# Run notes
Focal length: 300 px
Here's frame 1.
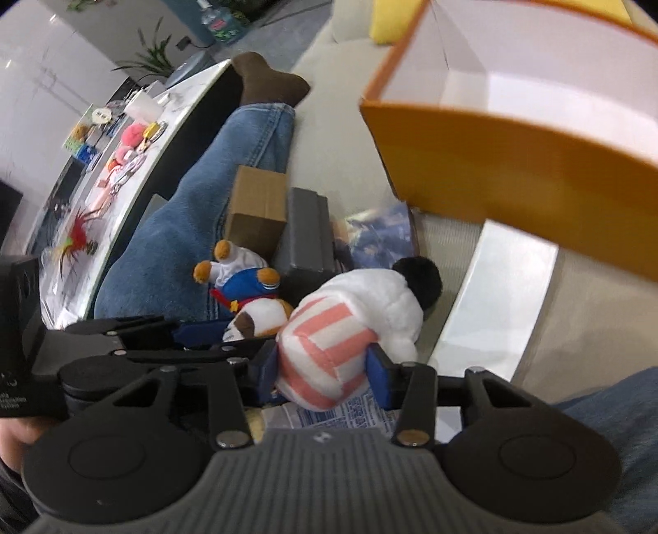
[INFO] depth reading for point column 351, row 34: 47.7 cm.
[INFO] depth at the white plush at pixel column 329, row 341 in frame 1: 12.6 cm.
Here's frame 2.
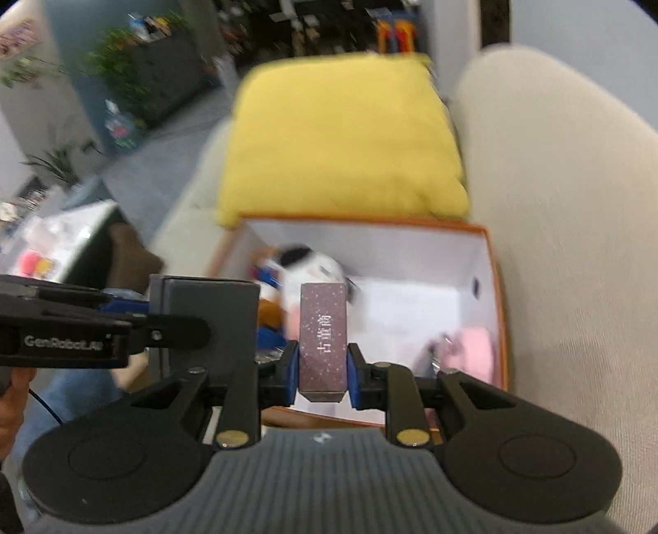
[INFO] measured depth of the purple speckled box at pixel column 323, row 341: 13.4 cm.
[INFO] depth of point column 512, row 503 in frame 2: 3.3 cm.
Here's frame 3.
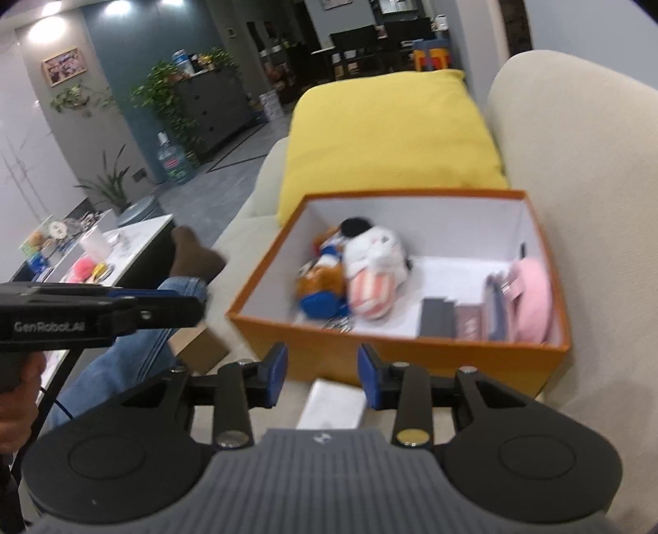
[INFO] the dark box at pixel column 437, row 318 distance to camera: 26.5 cm.
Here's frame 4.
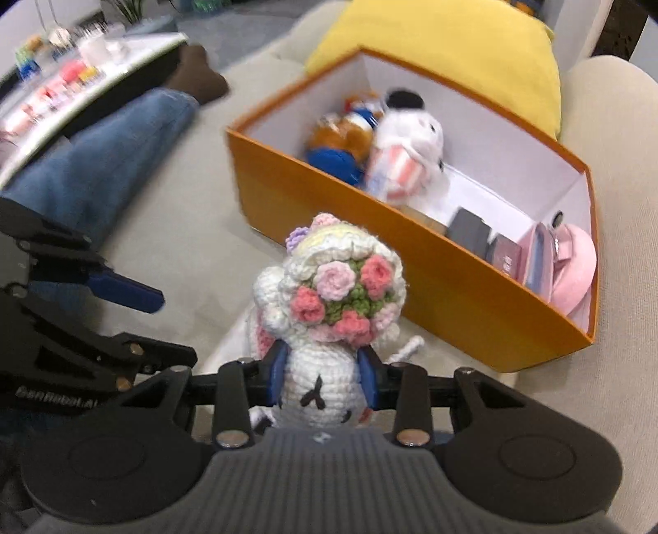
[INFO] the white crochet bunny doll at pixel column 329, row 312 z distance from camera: 12.4 cm.
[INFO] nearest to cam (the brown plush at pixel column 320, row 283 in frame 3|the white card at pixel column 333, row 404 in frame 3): The white card.
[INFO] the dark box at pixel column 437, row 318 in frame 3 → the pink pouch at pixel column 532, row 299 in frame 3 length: 9.0 cm.
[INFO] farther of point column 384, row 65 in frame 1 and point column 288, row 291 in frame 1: Point column 288, row 291 in frame 1.
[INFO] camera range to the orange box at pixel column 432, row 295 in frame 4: 20.2 cm.
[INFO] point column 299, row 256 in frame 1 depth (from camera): 23.0 cm.
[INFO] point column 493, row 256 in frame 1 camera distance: 18.8 cm.
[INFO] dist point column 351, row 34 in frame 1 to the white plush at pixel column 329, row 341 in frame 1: 62.4 cm.
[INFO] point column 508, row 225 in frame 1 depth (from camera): 20.0 cm.
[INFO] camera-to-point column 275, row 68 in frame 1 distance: 140.0 cm.
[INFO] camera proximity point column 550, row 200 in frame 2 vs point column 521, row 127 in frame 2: Point column 550, row 200 in frame 2.
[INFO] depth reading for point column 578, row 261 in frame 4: 15.5 cm.
